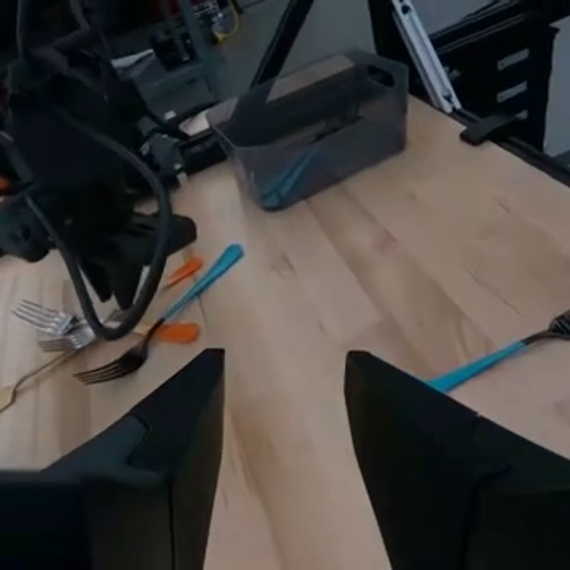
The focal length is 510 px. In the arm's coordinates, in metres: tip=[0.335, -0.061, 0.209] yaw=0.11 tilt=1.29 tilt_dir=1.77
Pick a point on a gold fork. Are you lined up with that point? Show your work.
Gold fork: pixel (8, 395)
Going straight down, the gripper lands: below the picture
Gap right in the picture ≈ -0.296 m
Gap up in the picture ≈ 0.234 m
Picture right, in the arm's axes = (cos(yaw), sin(yaw)) = (cos(0.11), sin(0.11)) = (0.994, 0.110)
Picture up, in the arm's axes = (-sin(yaw), cos(yaw)) = (-0.110, 0.994)
Move = gap right × picture right + gap up × picture up = -0.296 × (0.994, 0.110) + 0.234 × (-0.110, 0.994) = (-0.320, 0.200) m
New position = tip + move = (0.335, -0.061) + (-0.320, 0.200) = (0.015, 0.139) m
Distance to move = √((-0.320)² + 0.200²) = 0.377 m
Lined up (within 0.02 m)? 0.377 ≥ 0.02, so no
